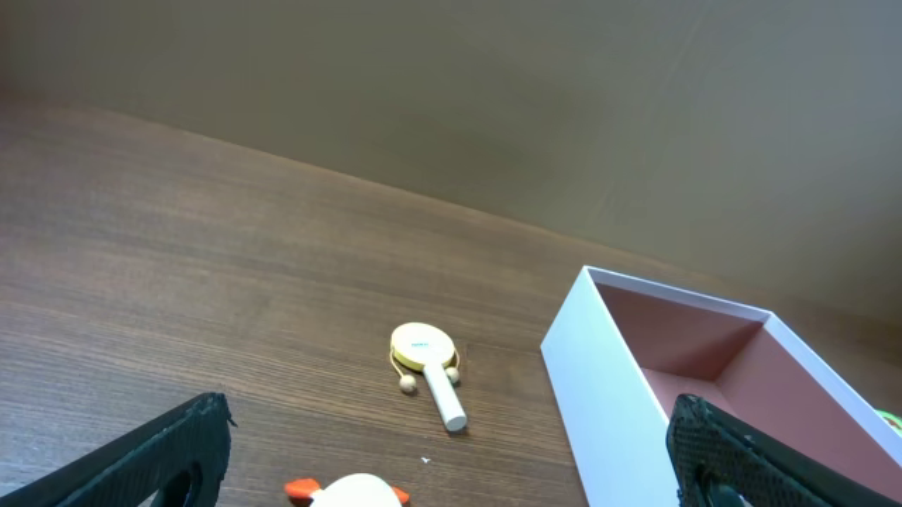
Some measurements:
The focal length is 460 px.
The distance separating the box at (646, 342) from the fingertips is 357 mm.
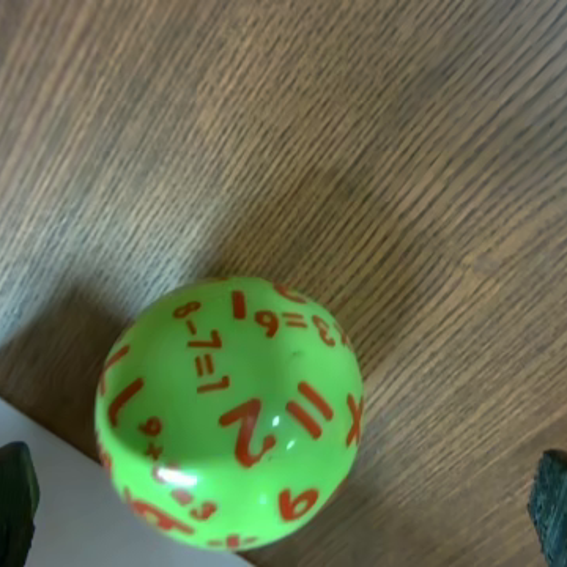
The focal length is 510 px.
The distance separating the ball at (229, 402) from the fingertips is 17 mm.
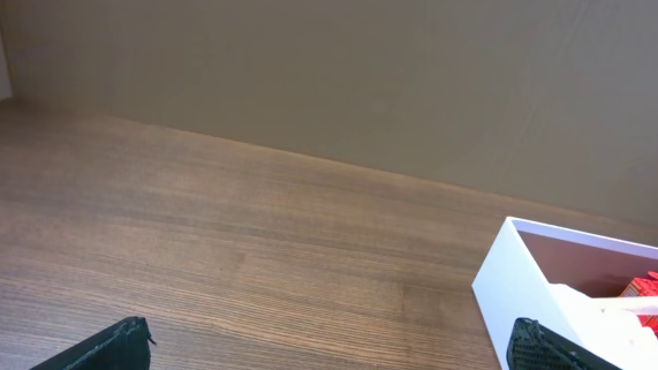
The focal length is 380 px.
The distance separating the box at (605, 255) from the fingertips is 388 mm.
